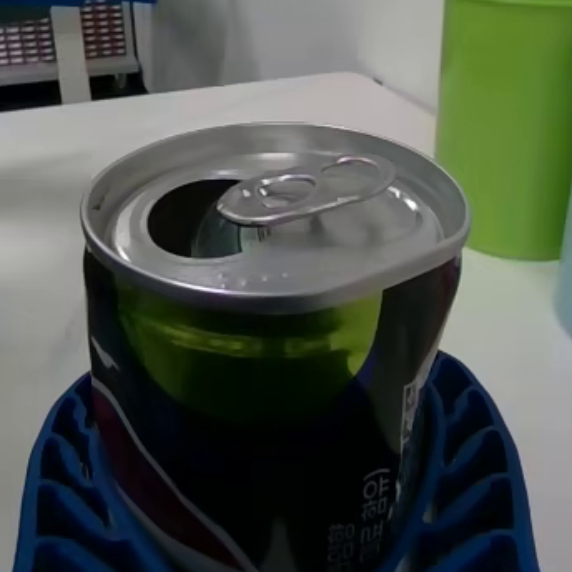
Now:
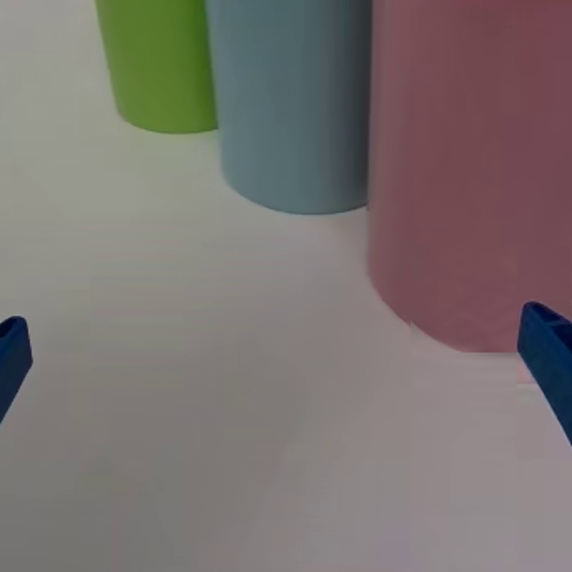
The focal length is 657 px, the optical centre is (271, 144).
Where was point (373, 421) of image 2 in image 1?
out of view
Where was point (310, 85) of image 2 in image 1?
out of view
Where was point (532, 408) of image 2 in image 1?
out of view
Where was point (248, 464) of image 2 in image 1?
out of view
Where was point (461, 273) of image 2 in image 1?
out of view
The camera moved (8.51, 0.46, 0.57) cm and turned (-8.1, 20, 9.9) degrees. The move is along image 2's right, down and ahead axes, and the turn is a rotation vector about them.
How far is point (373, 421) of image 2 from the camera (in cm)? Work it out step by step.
Match in image 1: out of view, so can't triangulate
Depth ≈ 33.6 cm
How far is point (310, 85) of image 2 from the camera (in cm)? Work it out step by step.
Match in image 1: out of view, so can't triangulate
Depth ≈ 43.1 cm
